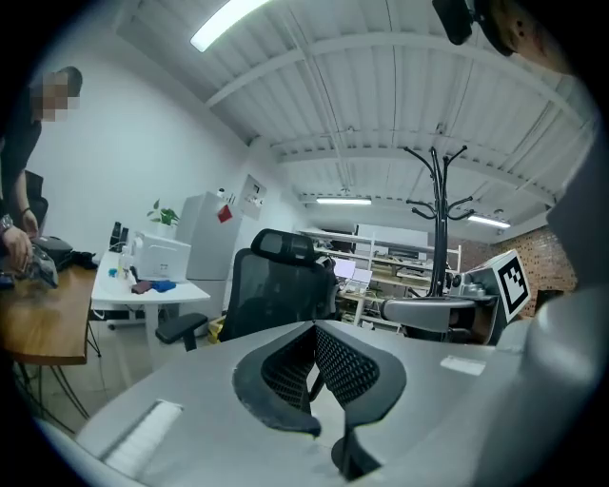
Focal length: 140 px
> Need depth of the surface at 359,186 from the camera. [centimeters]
Roughly 281.2 cm.
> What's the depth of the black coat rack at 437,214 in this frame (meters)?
Roughly 0.458 m.
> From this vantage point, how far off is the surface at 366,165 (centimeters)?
Roughly 211.8 cm.
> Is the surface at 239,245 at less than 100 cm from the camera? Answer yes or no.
No.
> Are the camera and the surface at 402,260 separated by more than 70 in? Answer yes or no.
Yes.
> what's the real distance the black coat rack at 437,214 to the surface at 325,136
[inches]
Roughly 75.2 in.
